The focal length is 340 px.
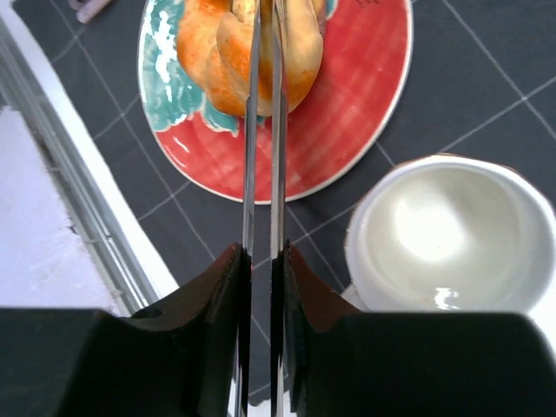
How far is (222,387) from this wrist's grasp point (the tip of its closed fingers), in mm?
59

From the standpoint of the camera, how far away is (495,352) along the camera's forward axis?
0.031 m

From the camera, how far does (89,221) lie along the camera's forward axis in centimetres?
36.4

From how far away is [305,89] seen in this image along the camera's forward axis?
8.58 inches

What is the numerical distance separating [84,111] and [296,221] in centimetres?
25.1

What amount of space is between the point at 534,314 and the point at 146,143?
1.028 ft

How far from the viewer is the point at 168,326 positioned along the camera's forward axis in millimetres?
62

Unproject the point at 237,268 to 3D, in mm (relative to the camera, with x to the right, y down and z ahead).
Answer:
(-15, 20, 127)

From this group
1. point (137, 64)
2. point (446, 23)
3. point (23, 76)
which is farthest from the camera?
point (23, 76)

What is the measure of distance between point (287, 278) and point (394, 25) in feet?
0.634

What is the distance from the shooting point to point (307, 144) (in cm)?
25.6

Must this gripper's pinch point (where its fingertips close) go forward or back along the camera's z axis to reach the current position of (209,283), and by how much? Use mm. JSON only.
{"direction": "back", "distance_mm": 51}

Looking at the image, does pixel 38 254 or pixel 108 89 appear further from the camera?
pixel 38 254

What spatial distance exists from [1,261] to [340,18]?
482 millimetres

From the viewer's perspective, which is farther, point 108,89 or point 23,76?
point 23,76

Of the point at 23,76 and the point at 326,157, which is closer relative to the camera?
the point at 326,157

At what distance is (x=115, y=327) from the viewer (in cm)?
4.1

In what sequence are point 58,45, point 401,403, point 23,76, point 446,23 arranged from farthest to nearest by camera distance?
point 23,76
point 58,45
point 446,23
point 401,403

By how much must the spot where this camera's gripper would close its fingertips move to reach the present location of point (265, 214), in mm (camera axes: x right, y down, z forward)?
(-4, -16, 135)

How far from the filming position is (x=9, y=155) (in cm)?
39.9

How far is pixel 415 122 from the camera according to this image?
23.9 centimetres

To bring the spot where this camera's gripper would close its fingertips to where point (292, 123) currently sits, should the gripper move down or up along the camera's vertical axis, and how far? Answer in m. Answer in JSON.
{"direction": "up", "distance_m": 0.085}

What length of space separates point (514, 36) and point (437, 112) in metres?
0.061

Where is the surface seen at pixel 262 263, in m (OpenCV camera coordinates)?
(-0.013, 0.043, 0.291)

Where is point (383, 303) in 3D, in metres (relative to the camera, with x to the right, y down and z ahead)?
(0.049, 0.042, 0.159)

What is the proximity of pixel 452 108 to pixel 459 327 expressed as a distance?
236 mm

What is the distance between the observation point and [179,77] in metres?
0.288
